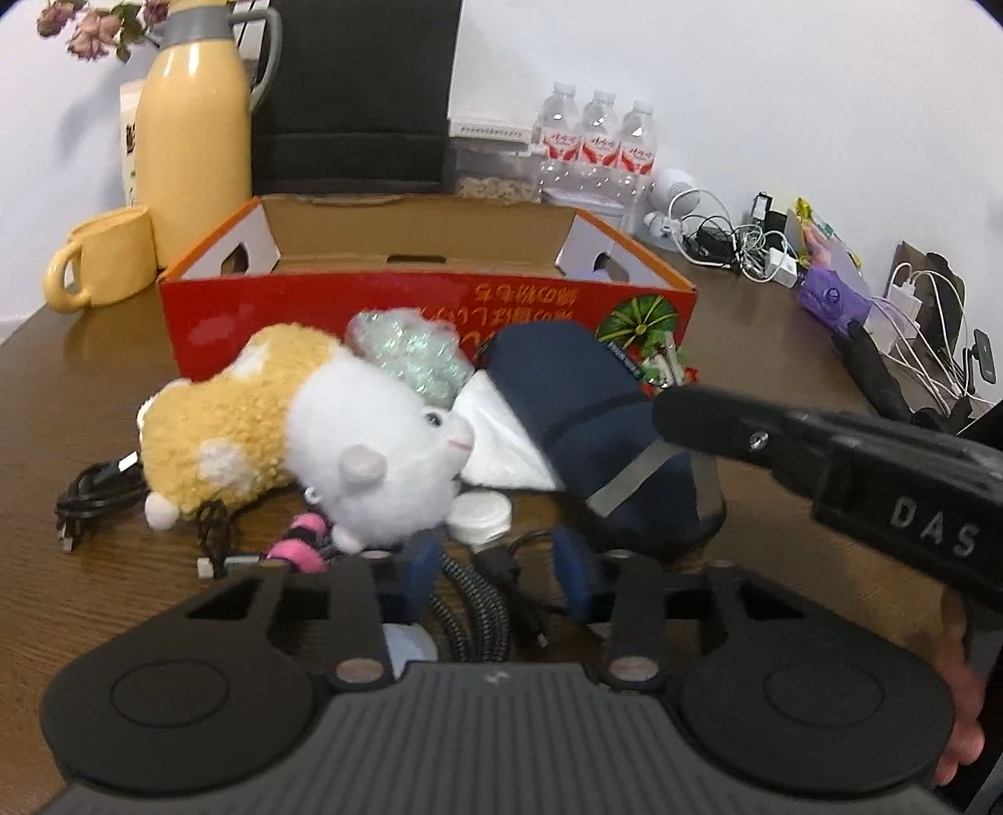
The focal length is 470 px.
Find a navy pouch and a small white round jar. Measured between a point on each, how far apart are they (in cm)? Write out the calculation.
Navy pouch: pixel (596, 427), depth ≈ 20.0 cm
Small white round jar: pixel (480, 515), depth ≈ 18.3 cm
Difference across the image ≈ 6.0 cm
Depth difference = 20.0 - 18.3 = 1.7 cm
Total distance = sqrt(difference across the image^2 + depth difference^2) = sqrt(6.0^2 + 1.7^2) = 6.2 cm
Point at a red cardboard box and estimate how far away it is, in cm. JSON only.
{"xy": [418, 291], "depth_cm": 23.8}
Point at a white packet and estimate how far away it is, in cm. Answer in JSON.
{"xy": [502, 439], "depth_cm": 20.8}
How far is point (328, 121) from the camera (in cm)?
46.6
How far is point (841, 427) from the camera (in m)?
0.09
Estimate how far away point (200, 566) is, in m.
0.14
